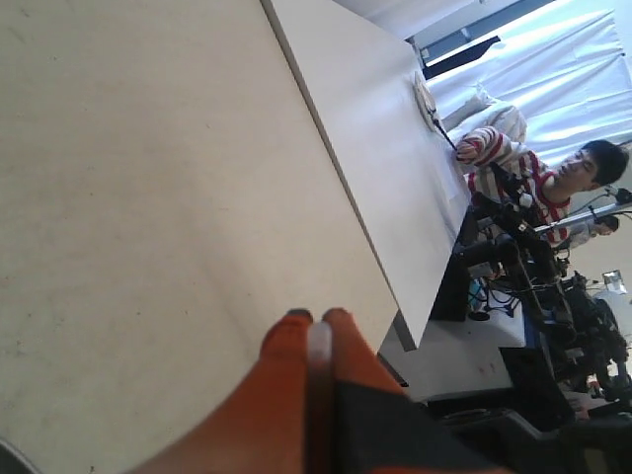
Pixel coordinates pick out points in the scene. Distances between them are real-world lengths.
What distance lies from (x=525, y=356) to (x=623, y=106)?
8.264 feet

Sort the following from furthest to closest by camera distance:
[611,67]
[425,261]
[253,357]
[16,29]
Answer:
[611,67]
[425,261]
[253,357]
[16,29]

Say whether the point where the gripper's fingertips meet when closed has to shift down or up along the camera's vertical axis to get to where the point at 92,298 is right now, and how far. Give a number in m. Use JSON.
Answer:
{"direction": "down", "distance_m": 0.026}

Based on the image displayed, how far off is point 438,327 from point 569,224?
1.818 ft

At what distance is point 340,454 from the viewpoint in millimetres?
72

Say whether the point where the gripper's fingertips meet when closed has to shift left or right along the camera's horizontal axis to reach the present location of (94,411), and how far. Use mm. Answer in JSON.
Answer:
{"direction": "left", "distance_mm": 142}

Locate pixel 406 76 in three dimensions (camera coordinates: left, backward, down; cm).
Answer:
(-34.7, -183.2, -52.0)

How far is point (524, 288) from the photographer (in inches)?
54.17

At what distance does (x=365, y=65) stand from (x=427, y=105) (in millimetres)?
594

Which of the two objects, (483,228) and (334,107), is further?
(483,228)

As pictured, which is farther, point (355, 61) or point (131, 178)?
point (355, 61)

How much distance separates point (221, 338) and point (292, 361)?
370mm

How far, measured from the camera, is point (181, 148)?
1.602ft

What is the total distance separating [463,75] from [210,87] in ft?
10.760

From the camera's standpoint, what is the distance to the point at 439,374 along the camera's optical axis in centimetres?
175.1

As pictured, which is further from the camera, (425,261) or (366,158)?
(425,261)

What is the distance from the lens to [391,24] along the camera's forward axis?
1802mm

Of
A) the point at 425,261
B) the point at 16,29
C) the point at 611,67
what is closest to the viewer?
the point at 16,29

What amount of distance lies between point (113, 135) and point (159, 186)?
5.7 centimetres

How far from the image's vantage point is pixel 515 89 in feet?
11.465

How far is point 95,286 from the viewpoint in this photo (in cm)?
34.6

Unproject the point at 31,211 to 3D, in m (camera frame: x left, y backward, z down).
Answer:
(0.187, -0.326, -0.002)

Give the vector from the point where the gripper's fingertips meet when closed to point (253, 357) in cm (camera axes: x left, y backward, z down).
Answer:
(6.0, -34.9, 10.6)

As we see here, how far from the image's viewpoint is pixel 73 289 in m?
0.331

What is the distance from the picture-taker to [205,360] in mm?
413

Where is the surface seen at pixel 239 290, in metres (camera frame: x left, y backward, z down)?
(0.074, -0.487, 0.076)

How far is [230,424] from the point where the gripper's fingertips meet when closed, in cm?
5.2
